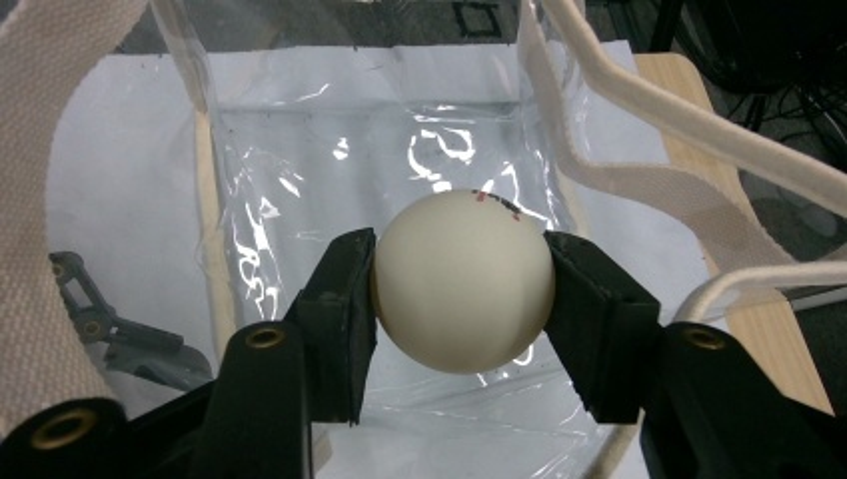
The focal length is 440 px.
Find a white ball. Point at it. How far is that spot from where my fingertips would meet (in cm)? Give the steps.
Where the fingertips would meet: at (457, 264), depth ≈ 11.2 cm
White ball: at (462, 286), depth ≈ 7.7 cm
Ahead = object depth - fingertip depth = 7.7 - 11.2 = -3.5 cm
Right of the fingertips ≈ -0.2 cm
Down from the fingertips ≈ 0.2 cm
Straight-line distance = √(ahead² + right² + down²) = √((-3.5)² + (-0.2)² + 0.2²) = 3.5 cm
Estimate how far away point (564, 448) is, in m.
0.275
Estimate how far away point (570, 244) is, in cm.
9.2
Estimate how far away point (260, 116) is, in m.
0.284
